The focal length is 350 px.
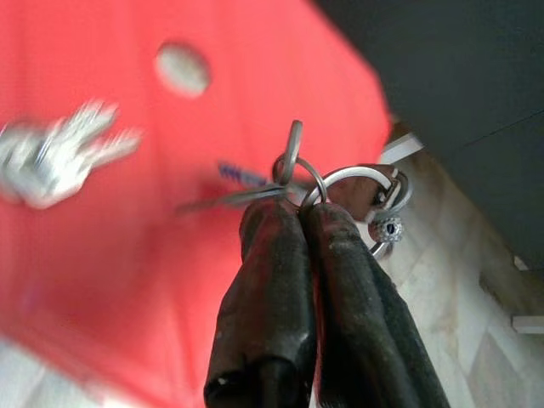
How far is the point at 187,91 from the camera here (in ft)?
0.52

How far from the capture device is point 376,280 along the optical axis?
0.06 metres

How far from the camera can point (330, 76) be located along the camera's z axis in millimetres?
224

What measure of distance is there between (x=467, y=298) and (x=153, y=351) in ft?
3.71

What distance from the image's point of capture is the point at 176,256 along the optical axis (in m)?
0.13

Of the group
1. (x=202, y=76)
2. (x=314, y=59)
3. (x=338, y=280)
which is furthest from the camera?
(x=314, y=59)

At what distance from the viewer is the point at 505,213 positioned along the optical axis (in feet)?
2.69

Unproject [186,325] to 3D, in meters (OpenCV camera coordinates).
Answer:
(-0.030, 0.048, 0.126)

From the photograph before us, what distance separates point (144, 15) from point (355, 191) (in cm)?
12.6

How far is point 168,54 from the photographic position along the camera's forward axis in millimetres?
158

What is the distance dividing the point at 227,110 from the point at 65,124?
2.83 inches

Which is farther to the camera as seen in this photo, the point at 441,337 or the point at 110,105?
the point at 441,337

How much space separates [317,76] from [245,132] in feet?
0.25

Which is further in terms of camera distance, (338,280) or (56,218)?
(56,218)

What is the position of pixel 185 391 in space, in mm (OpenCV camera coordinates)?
(-30, 70, 122)

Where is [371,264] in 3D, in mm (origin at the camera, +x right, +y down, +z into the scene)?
(20, 13, 64)

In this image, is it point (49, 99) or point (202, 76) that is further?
point (202, 76)

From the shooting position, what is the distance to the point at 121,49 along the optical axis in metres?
0.14

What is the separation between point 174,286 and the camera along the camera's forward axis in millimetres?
128

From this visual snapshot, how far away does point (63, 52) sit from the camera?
0.430ft

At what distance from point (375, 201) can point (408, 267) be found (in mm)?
872

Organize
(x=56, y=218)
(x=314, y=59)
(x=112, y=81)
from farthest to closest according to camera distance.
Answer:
(x=314, y=59) > (x=112, y=81) > (x=56, y=218)

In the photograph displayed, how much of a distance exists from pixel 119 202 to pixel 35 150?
0.03 meters
